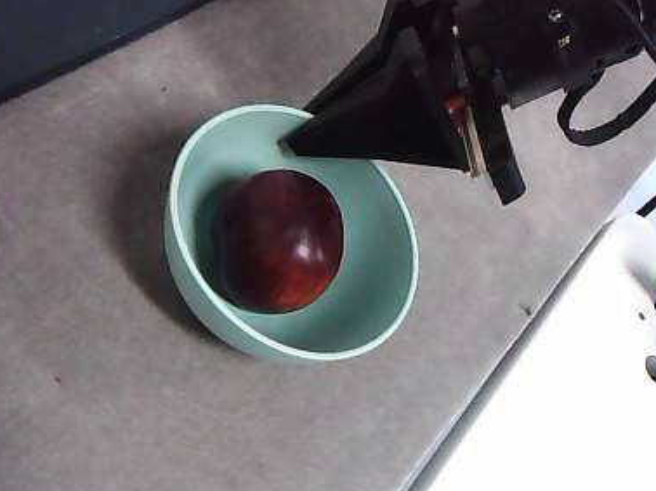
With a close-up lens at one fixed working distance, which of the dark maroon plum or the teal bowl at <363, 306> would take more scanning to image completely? the teal bowl
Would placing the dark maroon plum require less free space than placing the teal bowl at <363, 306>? yes
